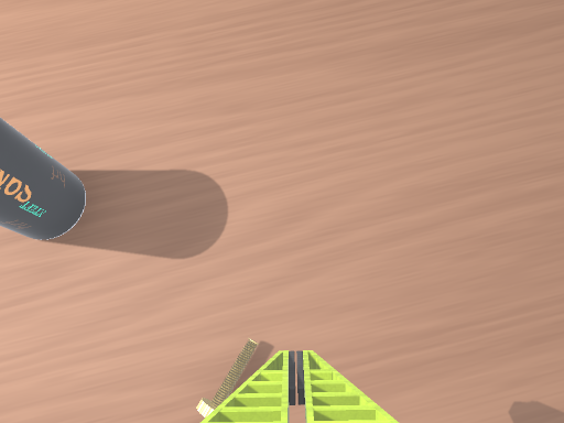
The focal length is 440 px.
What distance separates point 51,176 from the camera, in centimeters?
26.3 centimeters

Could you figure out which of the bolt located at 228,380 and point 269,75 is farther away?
point 269,75

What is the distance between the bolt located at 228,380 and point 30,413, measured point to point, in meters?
0.127 meters

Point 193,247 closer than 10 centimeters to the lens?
no

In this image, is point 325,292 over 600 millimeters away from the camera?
no

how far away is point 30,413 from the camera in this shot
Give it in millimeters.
270 millimeters

